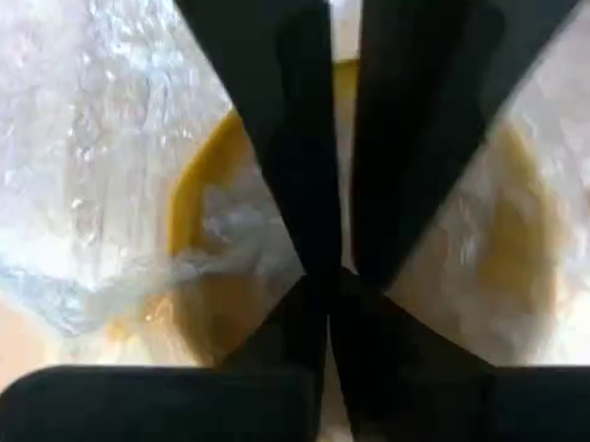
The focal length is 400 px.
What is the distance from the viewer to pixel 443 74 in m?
0.064

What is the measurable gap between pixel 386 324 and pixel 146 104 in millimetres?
156

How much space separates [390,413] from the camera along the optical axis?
0.060 m

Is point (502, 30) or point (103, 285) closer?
point (502, 30)

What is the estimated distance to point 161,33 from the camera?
0.182 m

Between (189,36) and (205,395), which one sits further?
(189,36)

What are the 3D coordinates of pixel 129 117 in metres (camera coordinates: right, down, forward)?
(-0.075, -0.047, 0.181)

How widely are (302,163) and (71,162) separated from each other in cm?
14.9

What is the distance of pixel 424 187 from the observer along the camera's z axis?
7.6 centimetres

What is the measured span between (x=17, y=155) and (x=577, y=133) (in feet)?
0.866

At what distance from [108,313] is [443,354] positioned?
0.490 ft

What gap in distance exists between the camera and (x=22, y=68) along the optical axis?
0.181 metres

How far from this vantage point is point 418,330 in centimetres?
6.9

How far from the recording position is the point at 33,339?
0.178m

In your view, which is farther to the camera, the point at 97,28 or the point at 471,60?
the point at 97,28

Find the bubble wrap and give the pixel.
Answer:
(239,240)

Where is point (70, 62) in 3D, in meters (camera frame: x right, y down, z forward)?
(-0.102, -0.072, 0.181)

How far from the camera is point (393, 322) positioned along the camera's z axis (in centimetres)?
7.2
